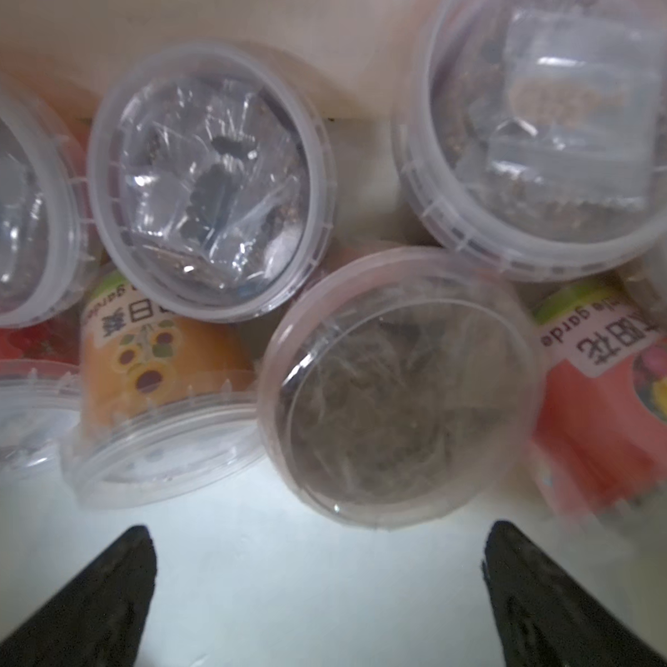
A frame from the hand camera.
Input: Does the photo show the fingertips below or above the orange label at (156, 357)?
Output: below
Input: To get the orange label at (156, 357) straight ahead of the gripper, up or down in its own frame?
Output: up
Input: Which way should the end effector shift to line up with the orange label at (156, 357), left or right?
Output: left
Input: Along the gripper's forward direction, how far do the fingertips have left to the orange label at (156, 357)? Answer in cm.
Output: 3.1 centimeters
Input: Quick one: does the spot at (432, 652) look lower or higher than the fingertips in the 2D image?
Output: lower
